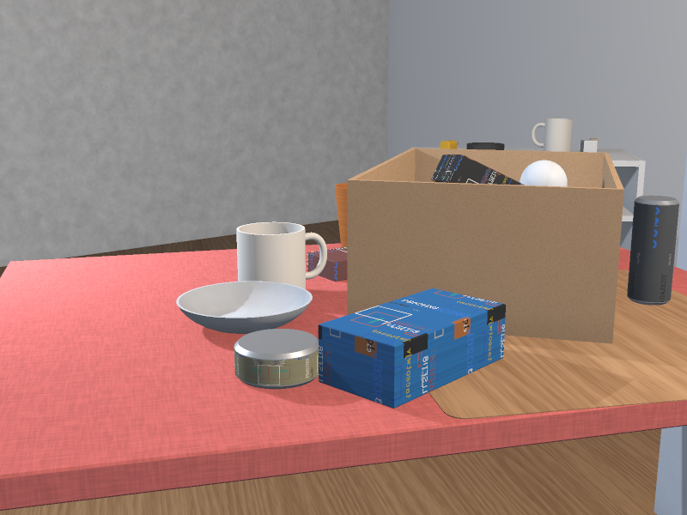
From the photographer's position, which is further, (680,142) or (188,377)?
(680,142)

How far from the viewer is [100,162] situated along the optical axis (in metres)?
4.114

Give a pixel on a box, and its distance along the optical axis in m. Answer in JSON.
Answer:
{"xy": [410, 345], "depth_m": 0.729}

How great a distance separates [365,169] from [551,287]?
14.122ft

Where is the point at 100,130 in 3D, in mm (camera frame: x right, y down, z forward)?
(-1209, -636, 4087)

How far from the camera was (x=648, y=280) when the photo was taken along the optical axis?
3.389 feet

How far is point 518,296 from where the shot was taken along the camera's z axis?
91.3 centimetres

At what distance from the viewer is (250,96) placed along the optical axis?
4.569m

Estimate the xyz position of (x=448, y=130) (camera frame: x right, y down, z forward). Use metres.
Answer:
(0.614, -0.739, 4.786)

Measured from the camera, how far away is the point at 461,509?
5.742 feet

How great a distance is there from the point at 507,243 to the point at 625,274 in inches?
14.90

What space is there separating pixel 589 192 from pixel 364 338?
31.0cm

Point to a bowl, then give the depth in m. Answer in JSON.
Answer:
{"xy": [244, 305], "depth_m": 1.019}

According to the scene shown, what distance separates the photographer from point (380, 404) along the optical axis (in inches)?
29.04

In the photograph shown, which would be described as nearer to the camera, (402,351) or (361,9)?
(402,351)

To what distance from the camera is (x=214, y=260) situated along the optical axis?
4.247 feet

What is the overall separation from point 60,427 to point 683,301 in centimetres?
77.4

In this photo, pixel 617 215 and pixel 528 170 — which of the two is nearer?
pixel 617 215

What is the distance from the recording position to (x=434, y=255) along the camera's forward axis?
0.928 m
